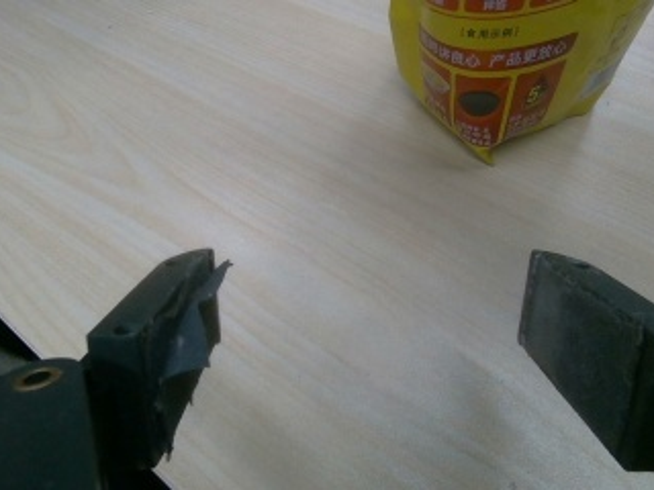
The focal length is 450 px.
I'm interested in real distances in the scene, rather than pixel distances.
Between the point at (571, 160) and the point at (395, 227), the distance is 70 millimeters.
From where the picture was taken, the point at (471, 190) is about 156 millimeters away.
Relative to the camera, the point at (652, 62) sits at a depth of 184 millimeters.
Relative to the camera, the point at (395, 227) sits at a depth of 151 millimeters.
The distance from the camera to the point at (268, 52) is 207 millimeters.
